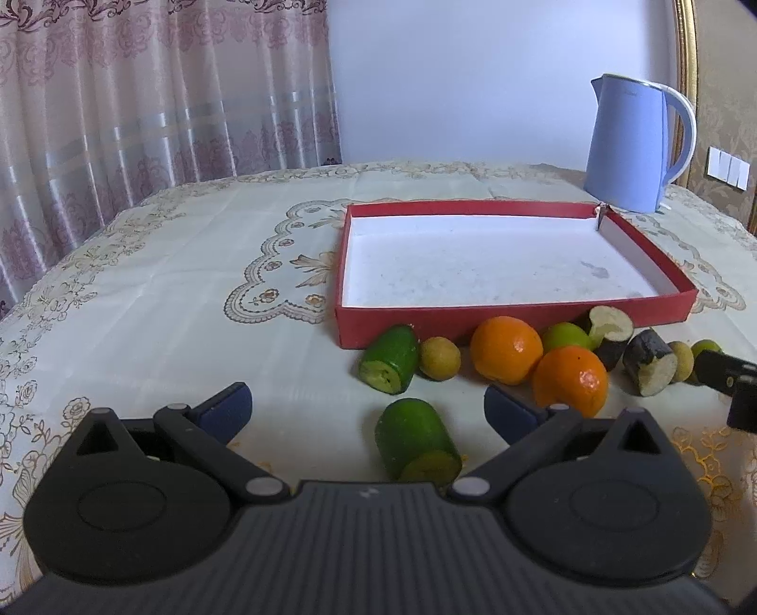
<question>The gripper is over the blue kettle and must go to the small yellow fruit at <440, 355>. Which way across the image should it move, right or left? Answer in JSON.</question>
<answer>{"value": "left"}</answer>
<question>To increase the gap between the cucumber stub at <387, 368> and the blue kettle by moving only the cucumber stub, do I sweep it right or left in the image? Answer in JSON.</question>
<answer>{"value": "left"}</answer>
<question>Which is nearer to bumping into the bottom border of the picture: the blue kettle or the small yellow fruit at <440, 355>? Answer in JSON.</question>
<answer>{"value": "the small yellow fruit"}</answer>
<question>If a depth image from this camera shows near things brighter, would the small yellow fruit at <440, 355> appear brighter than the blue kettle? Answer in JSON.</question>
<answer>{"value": "yes"}</answer>
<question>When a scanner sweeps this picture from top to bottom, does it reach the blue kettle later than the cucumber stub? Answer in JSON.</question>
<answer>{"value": "no"}</answer>
